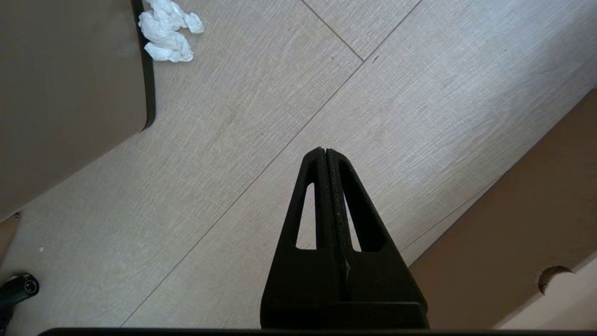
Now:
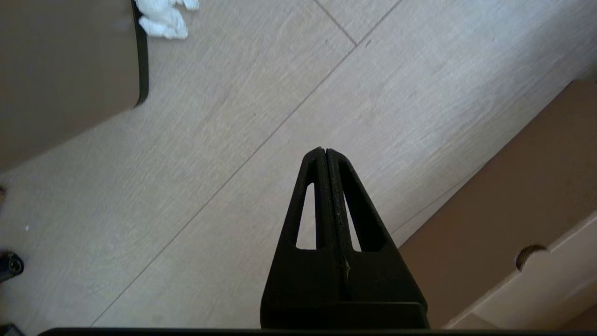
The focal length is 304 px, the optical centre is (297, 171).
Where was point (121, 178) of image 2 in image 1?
[131, 199]
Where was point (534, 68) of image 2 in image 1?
[550, 78]
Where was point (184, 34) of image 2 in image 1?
[190, 57]
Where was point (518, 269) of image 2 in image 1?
[541, 291]
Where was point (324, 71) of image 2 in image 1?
[331, 88]
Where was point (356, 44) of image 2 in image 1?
[363, 60]
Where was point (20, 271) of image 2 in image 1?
[36, 292]
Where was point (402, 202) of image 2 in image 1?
[415, 217]
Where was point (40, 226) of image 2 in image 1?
[54, 247]
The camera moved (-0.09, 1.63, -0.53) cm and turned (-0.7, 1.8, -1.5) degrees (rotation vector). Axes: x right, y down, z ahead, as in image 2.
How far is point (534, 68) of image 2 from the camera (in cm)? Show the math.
Same point in image 1: (550, 78)
Lens distortion: small
With the camera's turn undone = (550, 78) rotated by (0.7, -1.8, 1.5) degrees = (537, 83)
Parallax in y = 83 - 68 = 15 px
Pixels from centre = 83 - 171 = -88 px
Depth = (focal length · move down - pixels from centre · move ahead) / parallax = (304 · 1.63 - (-88) · (-0.53)) / 15 = (495.52 - 46.64) / 15 = 448.88 / 15 = 29.9 cm
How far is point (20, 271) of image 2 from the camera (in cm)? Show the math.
Same point in image 1: (36, 292)
Lens distortion: small
With the camera's turn undone = (36, 292) rotated by (0.7, -1.8, 1.5) degrees = (17, 284)
Parallax in y = 284 - 271 = 13 px
Pixels from centre = 284 - 171 = 113 px
Depth = (focal length · move down - pixels from centre · move ahead) / parallax = (304 · 1.63 - 113 · (-0.53)) / 13 = (495.52 - (-59.89)) / 13 = 555.41 / 13 = 42.7 cm
